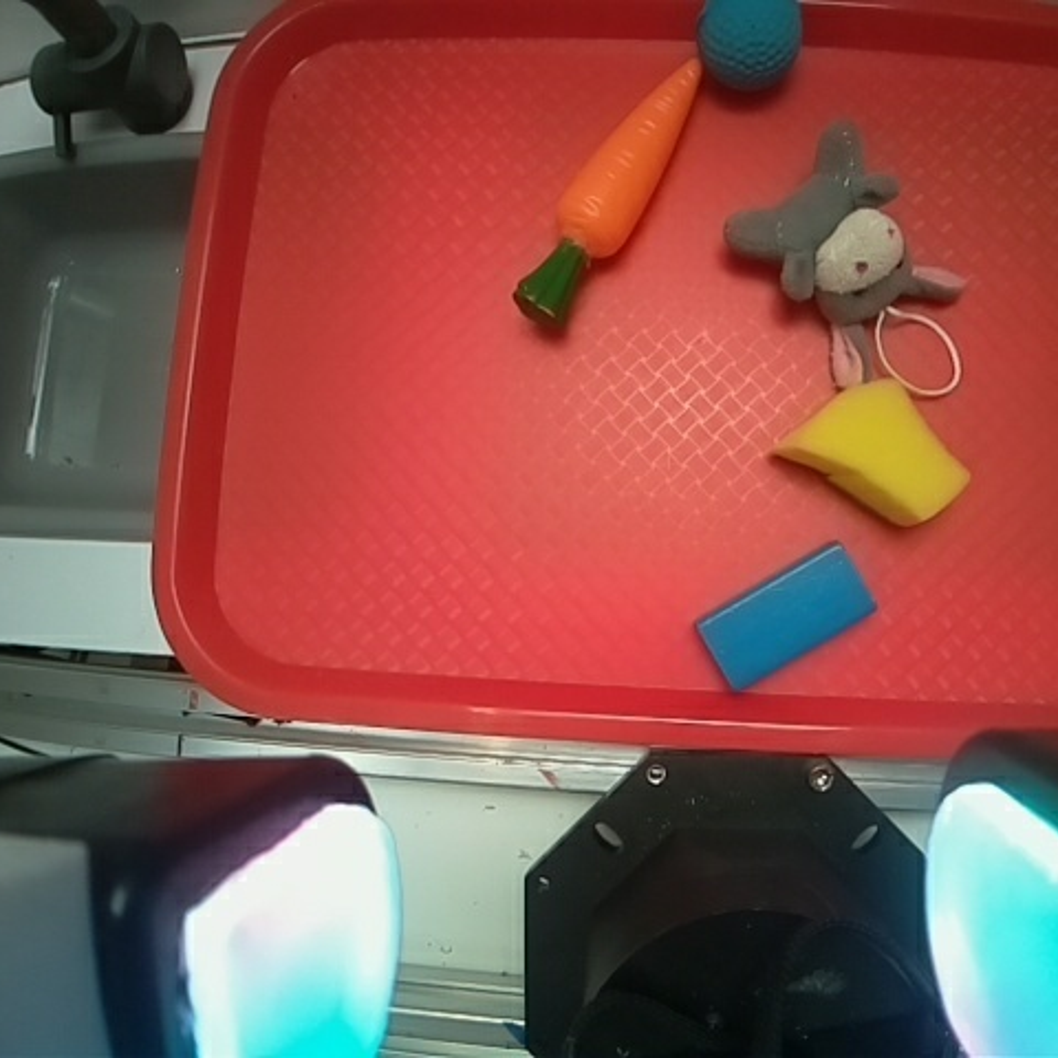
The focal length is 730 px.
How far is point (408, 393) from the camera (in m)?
0.29
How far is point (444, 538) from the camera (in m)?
0.28
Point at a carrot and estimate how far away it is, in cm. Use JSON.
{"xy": [618, 181], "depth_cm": 26.8}
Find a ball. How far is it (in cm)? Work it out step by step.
Position in the image: (750, 38)
Opposite edges: (699, 46), (801, 46)
Apparent span = 801 − 699 = 102 px
True span ≈ 3.9 cm
Distance from the camera = focal length × true span ÷ apparent span = 730 × 3.9 ÷ 102 = 27.9 cm
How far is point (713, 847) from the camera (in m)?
0.24
